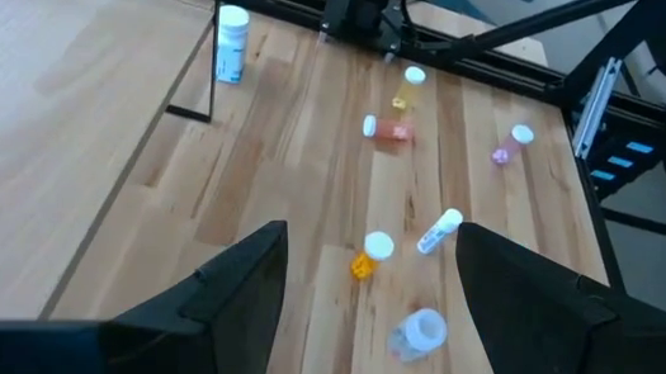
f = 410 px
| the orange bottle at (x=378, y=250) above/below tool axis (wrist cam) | 14 centimetres down |
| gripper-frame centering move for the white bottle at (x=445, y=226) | 9 centimetres to the right, 14 centimetres down |
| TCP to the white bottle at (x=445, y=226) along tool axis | 27 centimetres |
